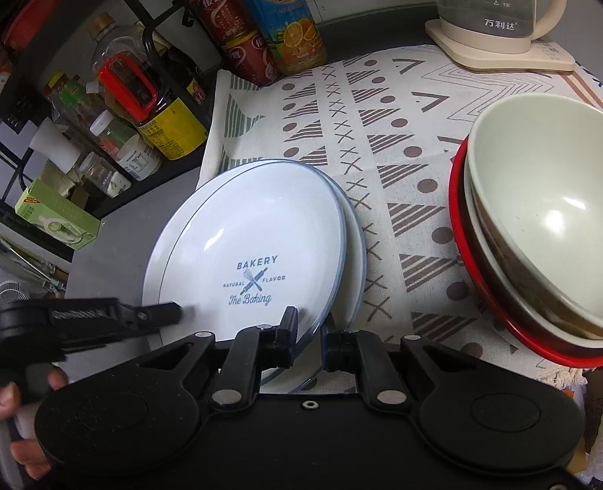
Depth check: which is nearer the camera, the spot at pixel (228,217) or the black metal shelf rack located at (175,171)?

spot at pixel (228,217)

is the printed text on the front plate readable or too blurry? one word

readable

Find the distance between the spot at pixel (401,226) and the camera. Give it in cm. Leave out the unit.

21.4

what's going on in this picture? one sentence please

a black gripper is reaching in at white plates on a patterned cloth, with stacked bowls to the right and a black rack of bottles and jars to the left.

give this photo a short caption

gripper at a white bakery plate

Depth to the spot at pixel (336,228), please. Give it in cm. Leave out the unit.

15.2

